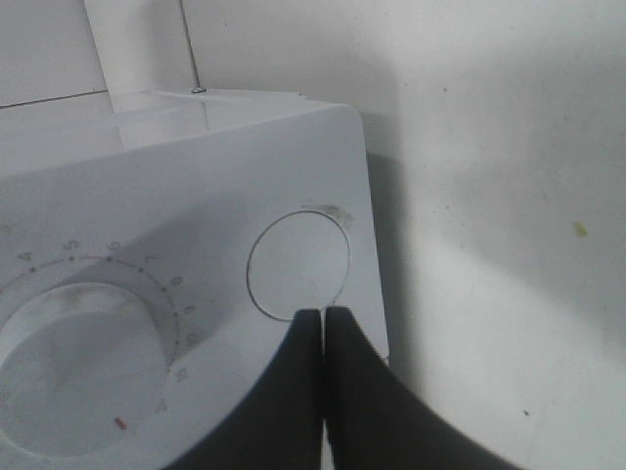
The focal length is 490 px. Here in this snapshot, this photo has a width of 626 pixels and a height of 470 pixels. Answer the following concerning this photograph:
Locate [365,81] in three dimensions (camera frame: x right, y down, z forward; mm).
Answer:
(18, -47, 171)

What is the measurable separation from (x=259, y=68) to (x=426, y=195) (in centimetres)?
13.5

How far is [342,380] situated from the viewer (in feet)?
0.282

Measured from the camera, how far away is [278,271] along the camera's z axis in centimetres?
14.6

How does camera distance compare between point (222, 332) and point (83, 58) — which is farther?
point (83, 58)

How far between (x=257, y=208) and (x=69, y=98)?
2.657ft

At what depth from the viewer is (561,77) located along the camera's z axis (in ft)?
0.342

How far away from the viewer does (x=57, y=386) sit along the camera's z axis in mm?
108

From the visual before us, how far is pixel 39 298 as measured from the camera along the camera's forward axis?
4.49 inches

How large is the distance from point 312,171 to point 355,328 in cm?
5.4

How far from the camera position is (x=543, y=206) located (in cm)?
11.5

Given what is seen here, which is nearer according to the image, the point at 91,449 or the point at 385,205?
the point at 91,449

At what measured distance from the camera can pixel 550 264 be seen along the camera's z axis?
0.385 ft

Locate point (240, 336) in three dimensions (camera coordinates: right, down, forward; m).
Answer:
(-0.022, 0.035, 0.145)

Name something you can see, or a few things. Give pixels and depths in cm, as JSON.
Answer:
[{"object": "round button", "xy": [298, 262], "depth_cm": 14.9}, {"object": "dial knob", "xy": [68, 363], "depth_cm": 10.8}, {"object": "microwave", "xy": [220, 215], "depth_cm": 13.4}]

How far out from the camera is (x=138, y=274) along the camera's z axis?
0.415 feet

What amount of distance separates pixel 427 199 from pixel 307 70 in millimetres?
86

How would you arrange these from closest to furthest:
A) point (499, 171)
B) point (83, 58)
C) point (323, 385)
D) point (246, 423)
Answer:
point (246, 423) → point (323, 385) → point (499, 171) → point (83, 58)
